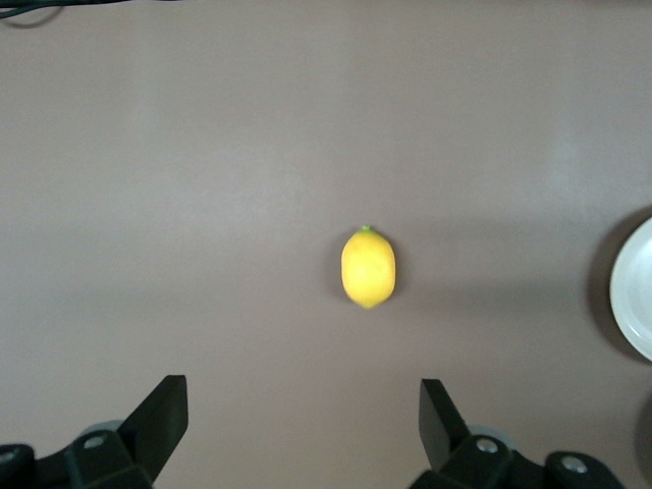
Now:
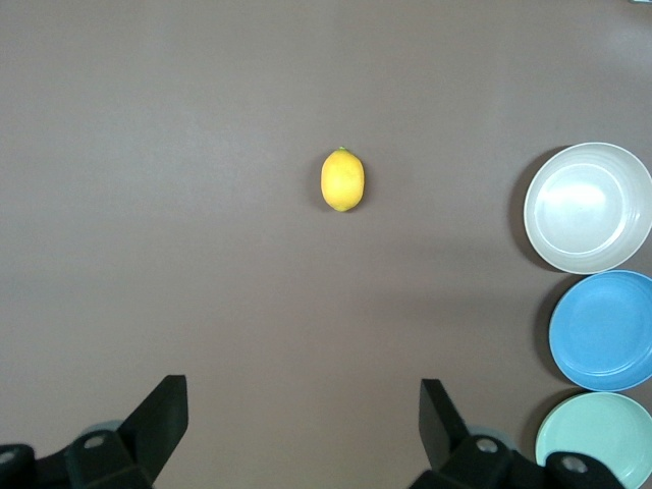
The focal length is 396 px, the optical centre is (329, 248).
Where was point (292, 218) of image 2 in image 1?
[310, 312]
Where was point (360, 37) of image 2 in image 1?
[380, 88]
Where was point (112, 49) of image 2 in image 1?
[92, 128]
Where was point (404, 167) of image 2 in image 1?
[446, 243]
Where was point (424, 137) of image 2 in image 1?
[469, 204]
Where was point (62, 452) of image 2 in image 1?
on the gripper
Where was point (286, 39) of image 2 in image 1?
[290, 98]
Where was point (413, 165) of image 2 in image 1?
[457, 240]
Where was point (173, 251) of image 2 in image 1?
[172, 355]
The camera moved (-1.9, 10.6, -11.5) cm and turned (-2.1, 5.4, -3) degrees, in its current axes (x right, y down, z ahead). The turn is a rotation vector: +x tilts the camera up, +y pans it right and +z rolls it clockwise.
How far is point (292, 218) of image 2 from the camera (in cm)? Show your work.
Match in image 1: (310, 312)
Lens distortion: small
Corrected for the turn = (310, 312) rotated by (2.1, -5.4, 3) degrees = (270, 296)
Parallax in y = 296 - 218 = 78 px
Pixels from centre = 296 - 248 = 48 px
Depth = (focal length × move down - pixels from centre × move ahead) / parallax = (396 × 10.6 - 48 × (-11.5)) / 78 = (4197.6 - (-552)) / 78 = 4749.6 / 78 = 60.9 cm
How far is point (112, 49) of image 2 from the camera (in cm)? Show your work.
Match in image 1: (92, 128)
Lens distortion: small
Corrected for the turn = (92, 128) rotated by (2.1, -5.4, 3) degrees = (42, 89)
Parallax in x = 42 - 112 = -70 px
Pixels from centre = 42 - 329 = -287 px
Depth = (focal length × move right - pixels from centre × move ahead) / parallax = (396 × (-1.9) - (-287) × (-11.5)) / (-70) = (-752.4 - 3300.5) / (-70) = -4052.9 / (-70) = 57.9 cm
